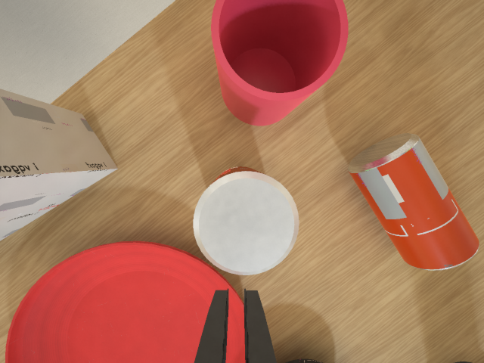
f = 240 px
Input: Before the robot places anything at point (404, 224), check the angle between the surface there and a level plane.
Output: 50 degrees.
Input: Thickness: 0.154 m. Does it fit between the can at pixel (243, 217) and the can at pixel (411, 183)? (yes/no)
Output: No.
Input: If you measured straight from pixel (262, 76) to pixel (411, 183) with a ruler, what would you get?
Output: 0.173 m.
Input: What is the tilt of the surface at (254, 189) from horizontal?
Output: 0 degrees.
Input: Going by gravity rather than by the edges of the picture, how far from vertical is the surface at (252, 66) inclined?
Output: 90 degrees.
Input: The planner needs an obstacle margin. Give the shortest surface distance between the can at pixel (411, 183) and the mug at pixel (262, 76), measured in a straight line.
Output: 0.080 m.
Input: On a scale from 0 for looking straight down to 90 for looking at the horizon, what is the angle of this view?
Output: 5 degrees.
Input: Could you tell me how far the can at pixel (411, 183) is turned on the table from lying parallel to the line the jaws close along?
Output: 55 degrees.
